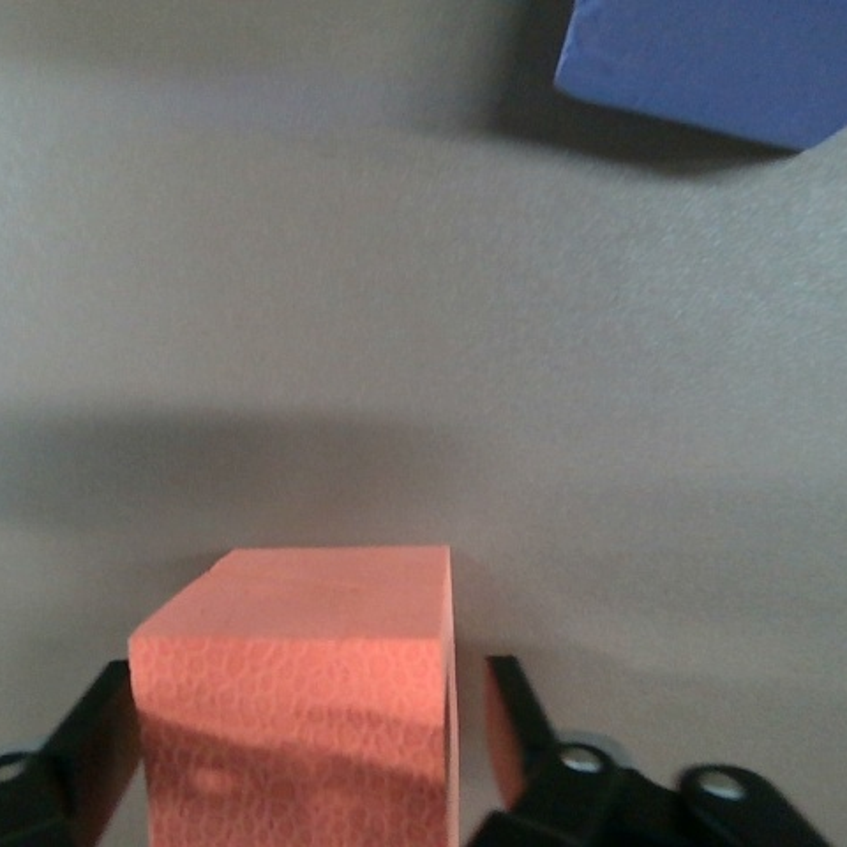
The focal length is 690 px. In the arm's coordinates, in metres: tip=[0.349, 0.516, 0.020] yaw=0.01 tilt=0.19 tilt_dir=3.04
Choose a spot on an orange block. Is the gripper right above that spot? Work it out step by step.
Orange block: pixel (297, 697)
Spot straight below the gripper: (315, 674)
Error right in the image ≈ 0.008 m, ignoring height (the point only appears left of the landing spot because of the viewpoint)
Error up in the image ≈ 0.017 m, ignoring height (the point only appears below the landing spot because of the viewpoint)
Image right, in the arm's axes = (cos(yaw), sin(yaw)) = (cos(0.01), sin(0.01)) = (1.000, 0.010)
Image up, in the arm's axes = (-sin(yaw), cos(yaw)) = (-0.010, 1.000)
Move = error right * image right + error up * image up = 0.008 * (1.000, 0.010) + 0.017 * (-0.010, 1.000) = (0.008, 0.017) m
New position = tip + move = (0.349, 0.516) + (0.008, 0.017) = (0.357, 0.533) m
Length of the move = sqrt(0.008^2 + 0.017^2) = 0.019 m
Lined up (within 0.02 m)? 0.019 < 0.02, so yes
